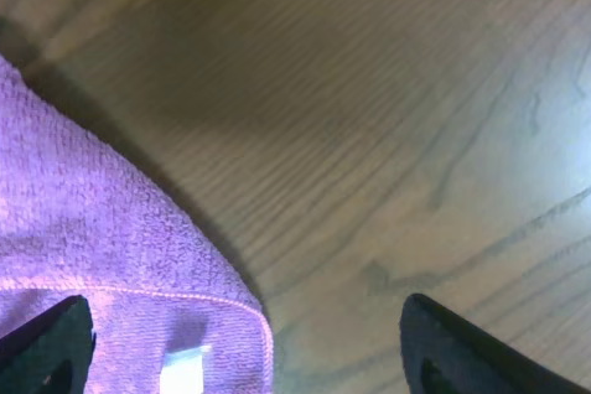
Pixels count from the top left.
### am I lined up on the cloth at x=9, y=219 to within 2 inches
(Y/N)
N

### Does the TCP fall short of the cloth at x=9, y=219 after 6.1 inches along its heading? (Y/N)
N

